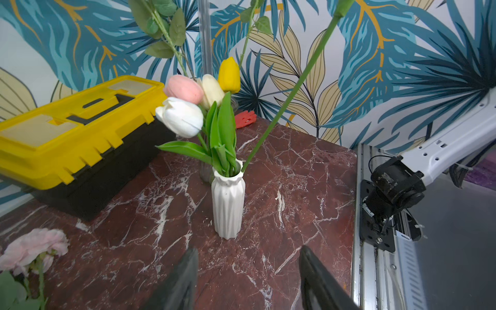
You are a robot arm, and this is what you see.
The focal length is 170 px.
<question>After rotating the photo 90 degrees clockwise, is the white vase at [228, 187] lower or higher than the stem at [336, 18]?</question>
<answer>higher</answer>
<question>Towing the stem at [336, 18] and the white vase at [228, 187] away from the lens together, is the white vase at [228, 187] the trailing one?</question>
<answer>no</answer>
<question>For the slowest grab of the stem at [336, 18], should the gripper parked at the left or right edge of the picture be used?</question>
<answer>left</answer>
